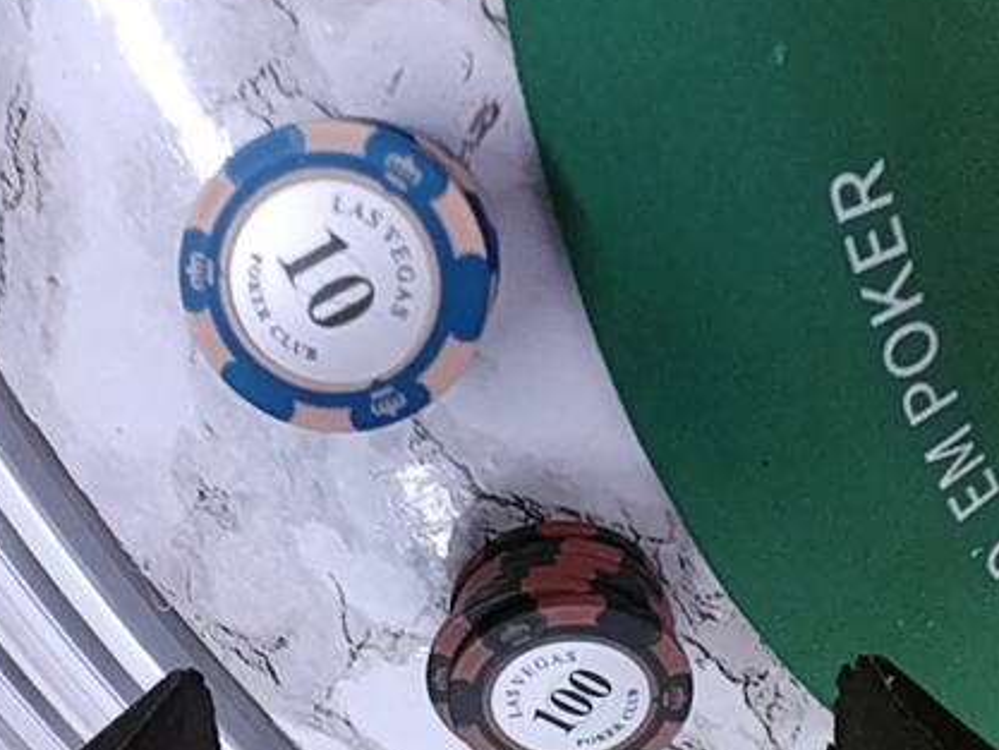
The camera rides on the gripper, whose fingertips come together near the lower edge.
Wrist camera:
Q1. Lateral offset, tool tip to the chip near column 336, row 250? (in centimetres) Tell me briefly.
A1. It's 2.3 cm to the left.

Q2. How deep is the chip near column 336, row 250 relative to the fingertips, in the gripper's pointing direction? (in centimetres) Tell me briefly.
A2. 2.9 cm.

